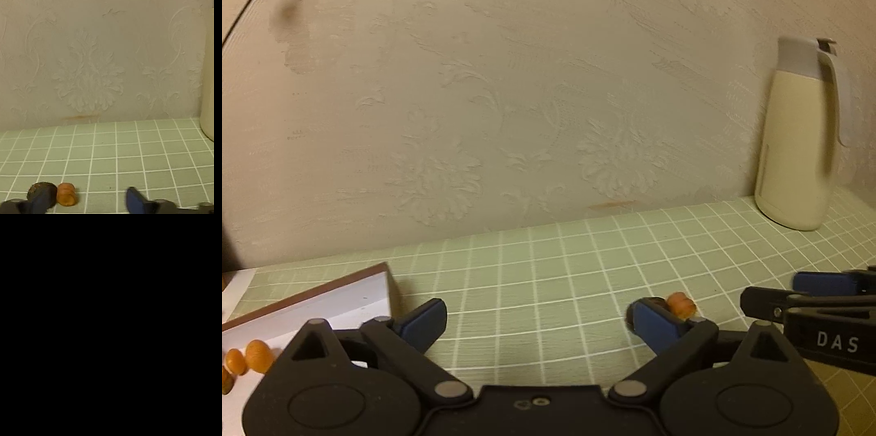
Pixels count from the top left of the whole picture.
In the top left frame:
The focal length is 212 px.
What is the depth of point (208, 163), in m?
0.269
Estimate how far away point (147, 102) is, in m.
0.398
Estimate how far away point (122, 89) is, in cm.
39.0
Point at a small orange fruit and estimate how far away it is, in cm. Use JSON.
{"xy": [67, 194], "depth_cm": 23.9}
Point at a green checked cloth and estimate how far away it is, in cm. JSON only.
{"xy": [144, 154], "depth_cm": 31.0}
